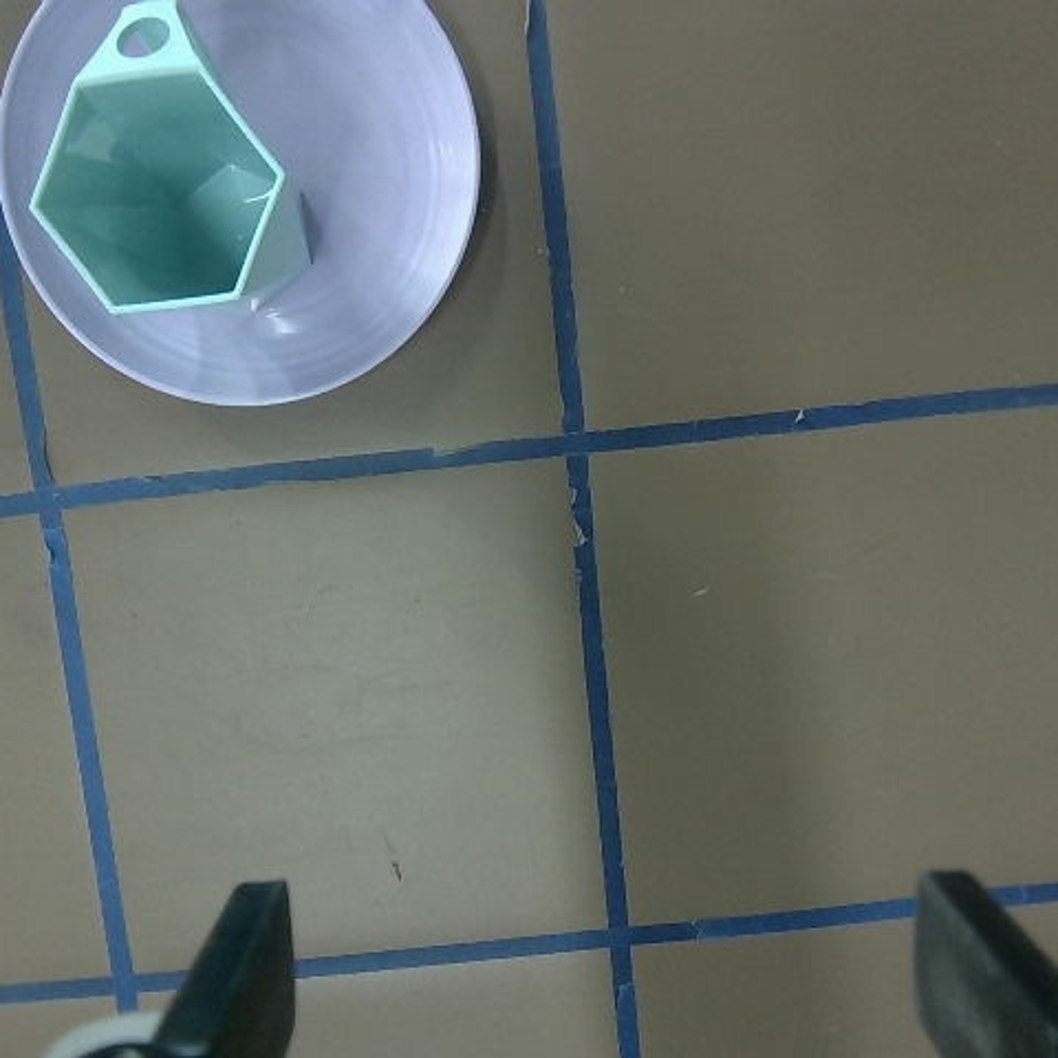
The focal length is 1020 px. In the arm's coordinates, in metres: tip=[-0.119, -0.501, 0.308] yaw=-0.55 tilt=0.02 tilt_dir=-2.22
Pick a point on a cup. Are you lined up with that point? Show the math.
Cup: at (162, 186)
Where the gripper would land: (545, 570)
Offset right in the picture ≈ -0.161 m
Offset up in the picture ≈ 0.170 m
Picture right, in the arm's axes = (cos(yaw), sin(yaw)) = (cos(-0.55), sin(-0.55)) = (0.853, -0.523)
Picture up, in the arm's axes = (-sin(yaw), cos(yaw)) = (0.523, 0.853)
Move = offset right × picture right + offset up × picture up = -0.161 × (0.853, -0.523) + 0.170 × (0.523, 0.853) = (-0.048, 0.229) m
Goal = tip + move = (-0.119, -0.501) + (-0.048, 0.229) = (-0.167, -0.272) m
Distance to move = √((-0.048)² + 0.229²) = 0.234 m
Lined up (within 0.02 m)? 0.234 ≥ 0.02, so no
